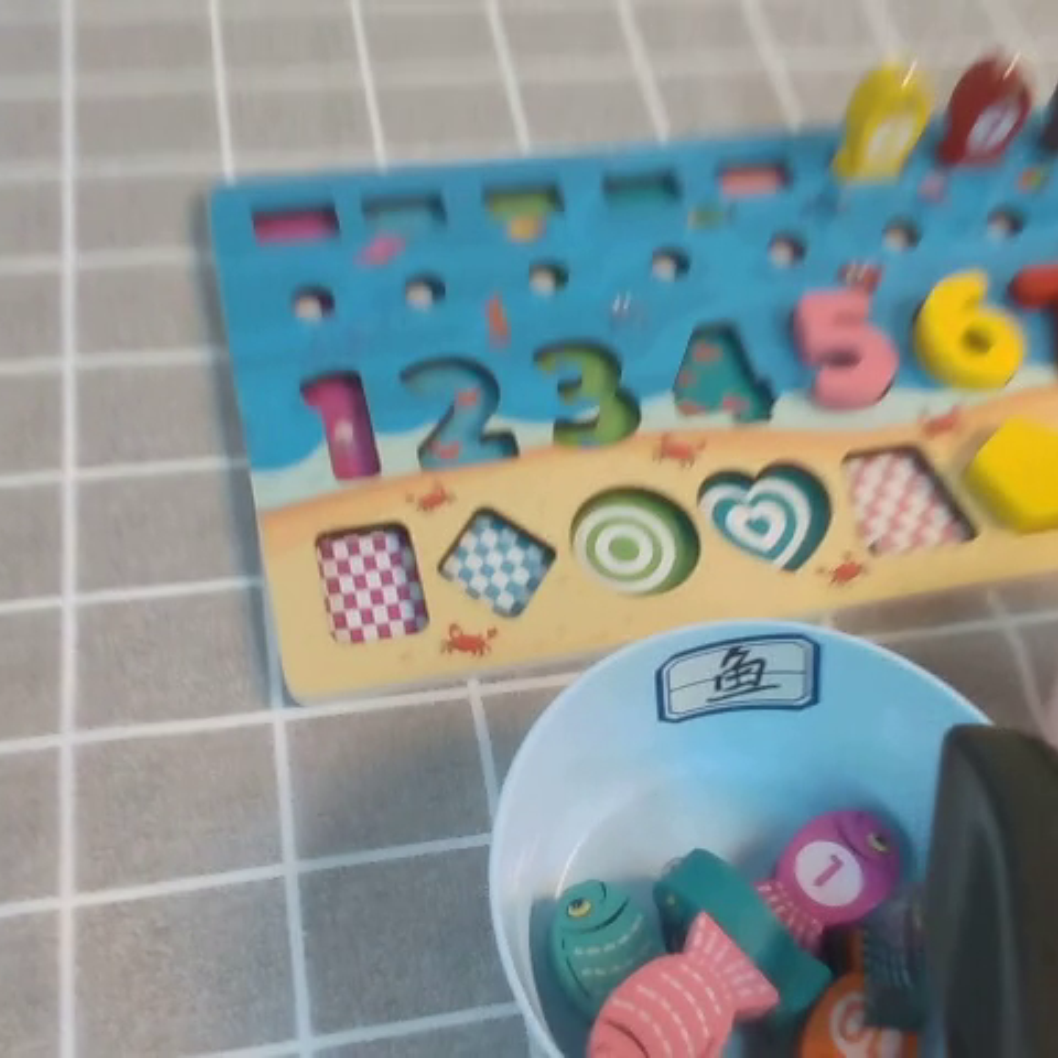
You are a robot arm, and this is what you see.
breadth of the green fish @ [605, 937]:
0.023 m
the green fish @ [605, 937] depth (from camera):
0.286 m
